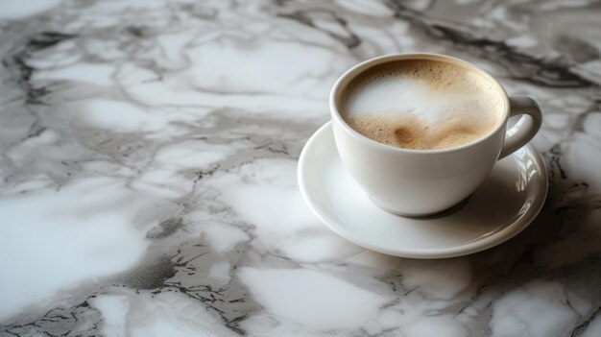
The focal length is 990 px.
greater longest dimension the cup rim seen at column 412, row 57 vs the saucer = saucer
the white ceramic coffee cup est. width (mm) = 106
straight-line distance the white ceramic coffee cup seen at column 427, row 167 to the saucer seen at column 422, row 233 (mm) = 46
depth reading for the saucer (mm) = 558
measured depth of the cup rim seen at column 412, row 57 (mm) = 603
